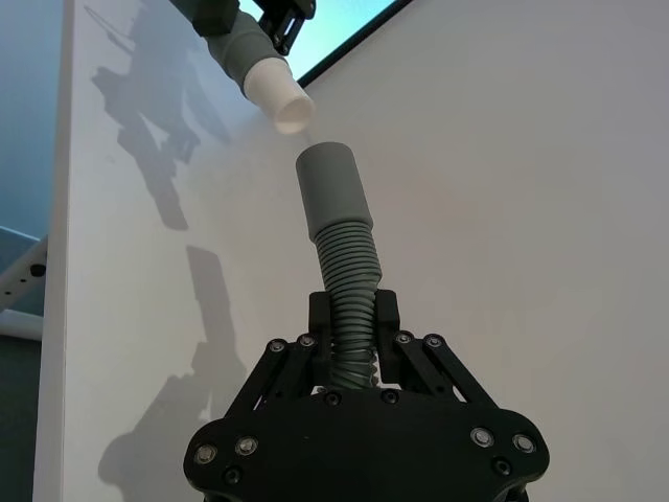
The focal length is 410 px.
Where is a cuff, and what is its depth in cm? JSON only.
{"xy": [331, 188], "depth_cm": 18.4}
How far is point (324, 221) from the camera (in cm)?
18.0
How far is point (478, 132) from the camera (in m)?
0.950
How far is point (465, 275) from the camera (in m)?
0.738
